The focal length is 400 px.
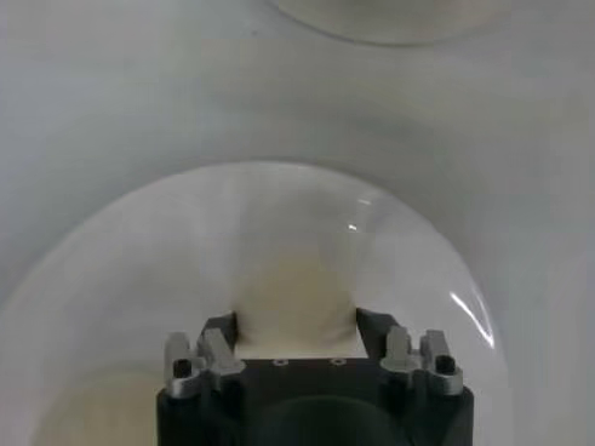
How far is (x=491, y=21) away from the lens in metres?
0.288

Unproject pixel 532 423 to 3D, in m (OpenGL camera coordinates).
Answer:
(0.172, -0.146, -0.293)

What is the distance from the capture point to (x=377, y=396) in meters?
0.146

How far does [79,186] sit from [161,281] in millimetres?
72

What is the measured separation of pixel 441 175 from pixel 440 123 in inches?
1.40

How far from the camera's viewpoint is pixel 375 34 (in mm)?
258

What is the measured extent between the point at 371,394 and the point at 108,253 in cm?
15.0

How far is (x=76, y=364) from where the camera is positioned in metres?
0.212

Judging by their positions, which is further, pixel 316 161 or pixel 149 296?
pixel 316 161

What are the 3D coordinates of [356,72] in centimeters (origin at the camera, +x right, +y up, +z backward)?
(3.8, 9.8, -26.3)

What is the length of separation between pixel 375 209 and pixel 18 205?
202 millimetres

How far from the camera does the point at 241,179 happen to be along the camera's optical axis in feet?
0.714

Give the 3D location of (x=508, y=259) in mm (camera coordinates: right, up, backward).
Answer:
(150, -26, -289)

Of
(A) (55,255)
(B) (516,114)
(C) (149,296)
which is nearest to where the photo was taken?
(A) (55,255)

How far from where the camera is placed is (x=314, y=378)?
0.500ft

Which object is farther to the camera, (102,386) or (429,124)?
(429,124)

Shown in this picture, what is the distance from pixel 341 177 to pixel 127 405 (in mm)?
178

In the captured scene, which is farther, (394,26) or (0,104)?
(394,26)

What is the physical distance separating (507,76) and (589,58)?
74 millimetres

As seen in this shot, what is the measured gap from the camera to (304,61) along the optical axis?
255mm

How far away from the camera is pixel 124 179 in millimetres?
227

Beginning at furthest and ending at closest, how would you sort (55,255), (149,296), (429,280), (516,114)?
(516,114) > (429,280) > (149,296) > (55,255)

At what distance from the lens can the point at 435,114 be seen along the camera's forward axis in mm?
276
